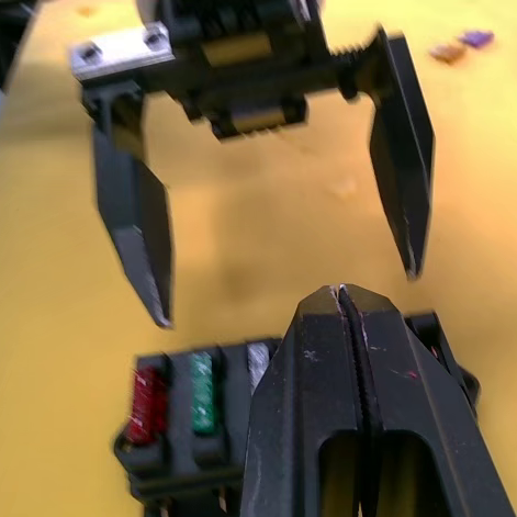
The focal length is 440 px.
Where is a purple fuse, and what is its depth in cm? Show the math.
Location: (476, 38)
Endpoints: (459, 39), (492, 39)
Span in the image = 492 - 459 = 33 px
Actual span ≈ 2.1 cm
Depth = focal length × actual span / span in the image = 440 × 2.1 / 33 = 28.0 cm
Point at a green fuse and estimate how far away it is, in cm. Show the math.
Location: (203, 373)
Endpoints: (203, 353), (205, 433)
Span in the image = √((205 - 203)² + (433 - 353)²) = 80 px
Actual span ≈ 2.2 cm
Depth = focal length × actual span / span in the image = 440 × 2.2 / 80 = 12.1 cm
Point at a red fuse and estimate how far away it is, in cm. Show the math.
Location: (149, 406)
Endpoints: (145, 444), (149, 366)
Span in the image = √((149 - 145)² + (444 - 366)²) = 78 px
Actual span ≈ 2.0 cm
Depth = focal length × actual span / span in the image = 440 × 2.0 / 78 = 11.3 cm
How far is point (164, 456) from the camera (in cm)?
11.7
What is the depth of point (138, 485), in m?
0.118
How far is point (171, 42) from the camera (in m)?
0.122
